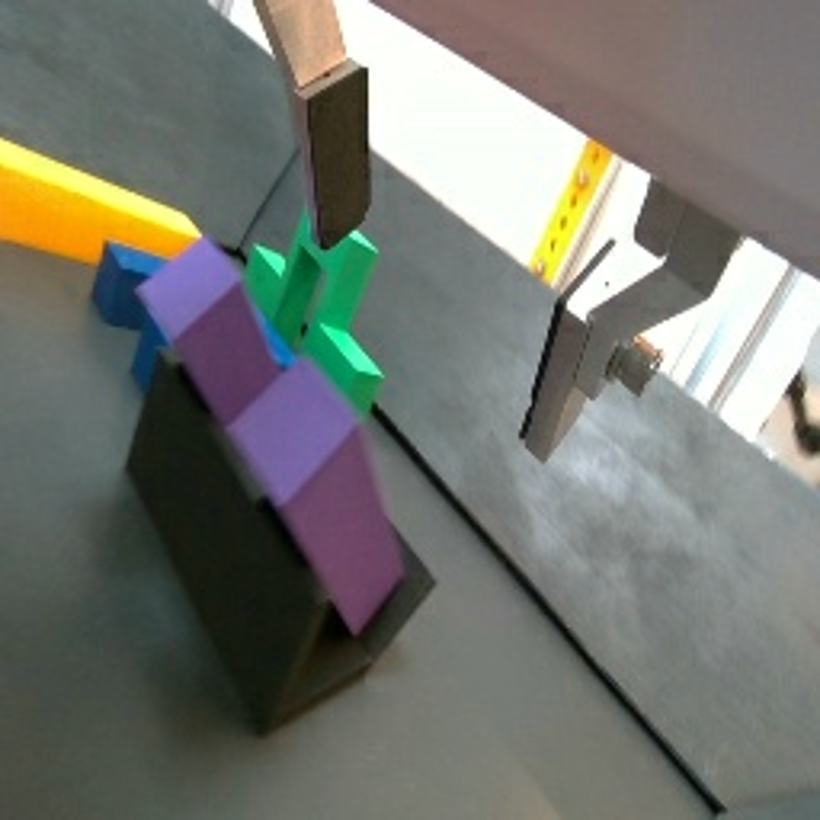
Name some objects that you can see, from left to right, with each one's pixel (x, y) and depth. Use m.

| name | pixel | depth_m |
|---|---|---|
| yellow block | [52, 206] | 0.324 |
| blue plastic block | [123, 267] | 0.303 |
| blue plastic block | [152, 341] | 0.278 |
| purple block | [200, 302] | 0.182 |
| green plastic block | [264, 277] | 0.429 |
| blue plastic block | [280, 350] | 0.342 |
| black rectangular holder | [283, 645] | 0.171 |
| purple block | [302, 443] | 0.150 |
| green plastic block | [334, 350] | 0.370 |
| yellow block | [574, 203] | 0.535 |

